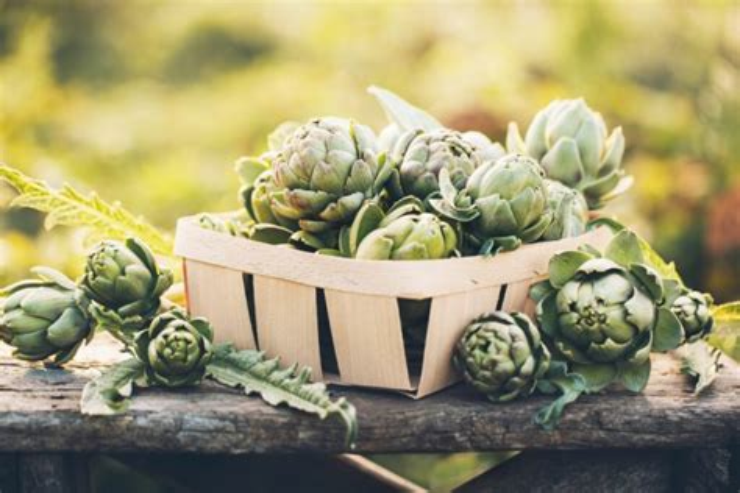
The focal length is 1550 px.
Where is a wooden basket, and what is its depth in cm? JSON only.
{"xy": [353, 301], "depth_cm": 101.7}
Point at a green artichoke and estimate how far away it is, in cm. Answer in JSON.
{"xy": [606, 312], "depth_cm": 102.9}
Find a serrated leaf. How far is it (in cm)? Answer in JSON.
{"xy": [280, 384], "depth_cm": 103.0}
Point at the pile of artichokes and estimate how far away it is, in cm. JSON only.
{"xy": [426, 178], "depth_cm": 106.5}
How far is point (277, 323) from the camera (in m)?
1.062
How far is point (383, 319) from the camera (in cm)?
101.5
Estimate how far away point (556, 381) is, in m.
1.046
